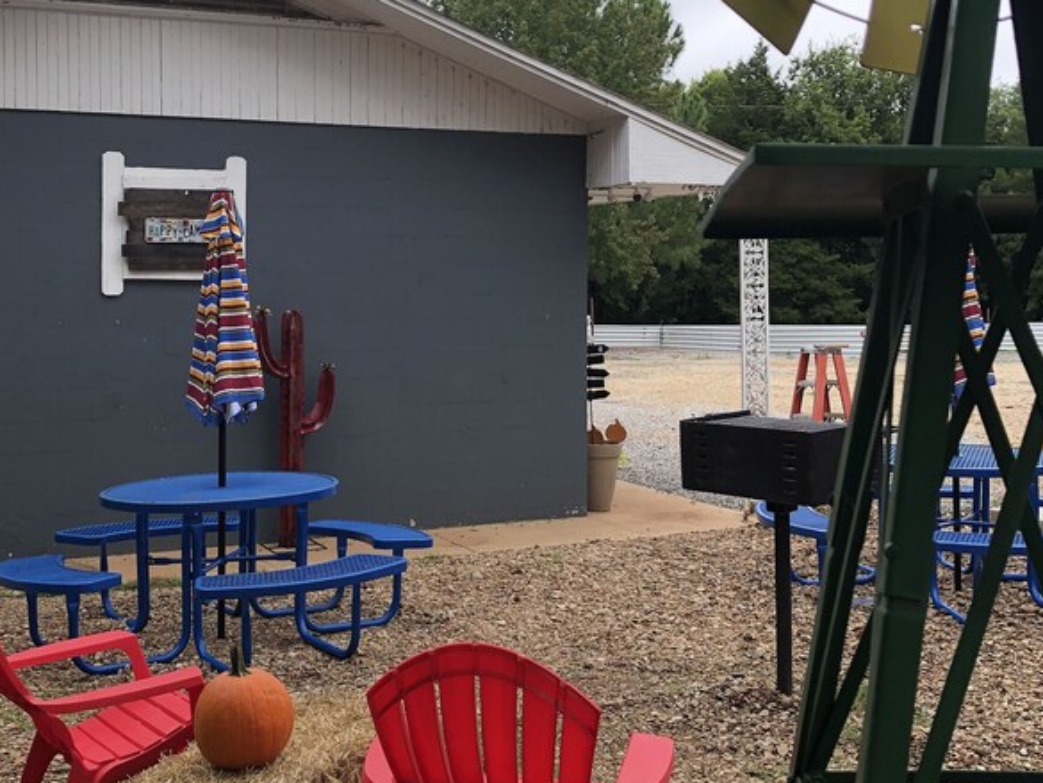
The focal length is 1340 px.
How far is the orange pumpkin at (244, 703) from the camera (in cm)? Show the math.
Edges: (236, 649), (236, 773)
Real size ~ 34.6 cm
Size in the image = 773 - 649 = 124 px
Distance from the camera = focal length * real size / size in the image = 1340 * 34.6 / 124 = 373.9 cm
